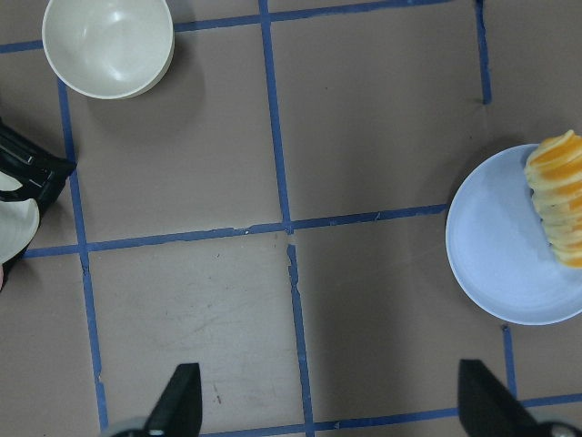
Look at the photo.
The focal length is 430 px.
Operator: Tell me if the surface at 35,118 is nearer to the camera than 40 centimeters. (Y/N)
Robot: N
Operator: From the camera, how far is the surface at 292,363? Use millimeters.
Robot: About 507 millimeters
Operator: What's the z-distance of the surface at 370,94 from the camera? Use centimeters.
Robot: About 48.6 centimeters
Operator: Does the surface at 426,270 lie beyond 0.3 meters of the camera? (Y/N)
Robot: Y
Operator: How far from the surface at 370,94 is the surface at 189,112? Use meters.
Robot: About 0.208 meters
